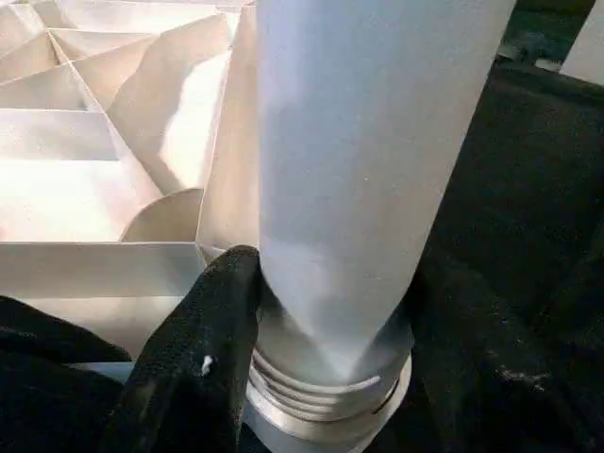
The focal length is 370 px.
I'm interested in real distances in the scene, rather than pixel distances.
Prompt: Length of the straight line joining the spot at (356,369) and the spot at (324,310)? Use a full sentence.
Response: Measured in 3D, the distance from the spot at (356,369) to the spot at (324,310) is 0.8 in.

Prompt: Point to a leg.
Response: (358,169)

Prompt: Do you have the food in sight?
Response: No.

